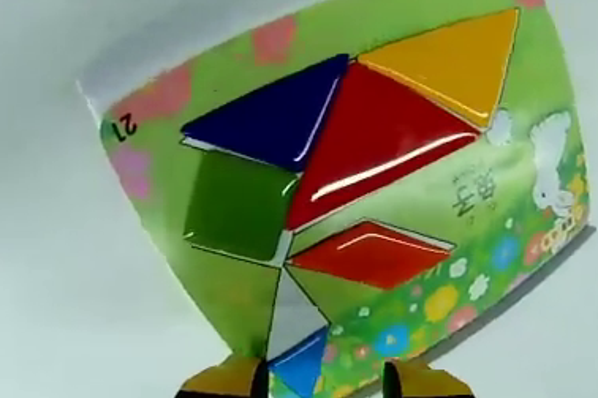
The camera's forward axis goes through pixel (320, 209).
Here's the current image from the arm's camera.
Operator: quick one: x, y, z of the green square from the camera in centimeters? axes x right, y down, z forward.
Robot: [-2.9, -0.1, 11.2]
